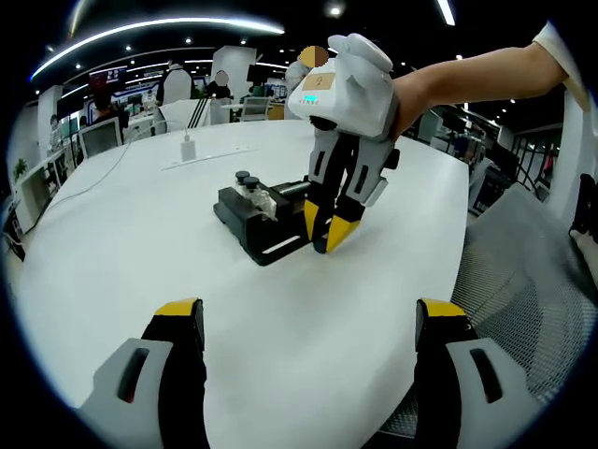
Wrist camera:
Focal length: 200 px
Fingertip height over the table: 45 mm
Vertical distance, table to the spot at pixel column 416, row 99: 183 mm
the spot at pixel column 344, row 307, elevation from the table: 0 mm
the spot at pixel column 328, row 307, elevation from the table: 0 mm
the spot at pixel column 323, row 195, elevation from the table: 64 mm
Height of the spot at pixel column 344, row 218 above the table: 56 mm
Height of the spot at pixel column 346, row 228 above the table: 48 mm
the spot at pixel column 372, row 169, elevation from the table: 108 mm
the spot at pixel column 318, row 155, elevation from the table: 102 mm
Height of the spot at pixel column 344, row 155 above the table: 106 mm
